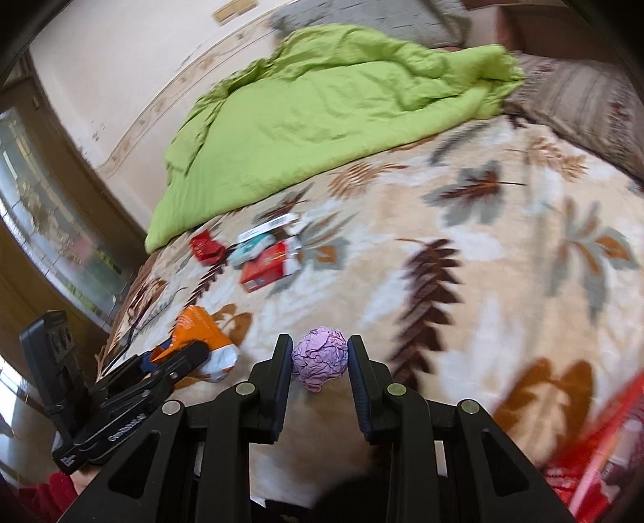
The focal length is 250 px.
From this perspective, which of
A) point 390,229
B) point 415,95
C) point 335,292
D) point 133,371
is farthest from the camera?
point 415,95

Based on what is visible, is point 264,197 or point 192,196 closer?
point 264,197

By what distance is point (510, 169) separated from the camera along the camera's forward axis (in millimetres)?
249

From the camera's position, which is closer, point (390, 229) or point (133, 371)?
point (133, 371)

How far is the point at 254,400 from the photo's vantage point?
0.072m

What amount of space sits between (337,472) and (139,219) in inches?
56.22

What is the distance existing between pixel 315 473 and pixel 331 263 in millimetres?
224

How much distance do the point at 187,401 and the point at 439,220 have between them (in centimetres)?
36.9

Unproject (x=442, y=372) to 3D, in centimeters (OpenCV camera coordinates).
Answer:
(9.0, 6.7, 15.2)

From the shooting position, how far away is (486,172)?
0.886 ft

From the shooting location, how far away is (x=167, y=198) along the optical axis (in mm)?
685

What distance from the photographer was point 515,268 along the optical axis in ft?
0.543

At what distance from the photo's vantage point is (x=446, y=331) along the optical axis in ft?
0.554

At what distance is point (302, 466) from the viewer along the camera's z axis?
0.153 meters

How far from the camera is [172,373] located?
0.468 feet

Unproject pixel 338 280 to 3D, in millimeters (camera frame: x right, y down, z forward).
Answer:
(23, 2, 268)

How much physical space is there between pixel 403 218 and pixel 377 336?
163 mm

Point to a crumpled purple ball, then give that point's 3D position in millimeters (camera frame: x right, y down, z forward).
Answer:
[320,362], at (1, 40, 112)
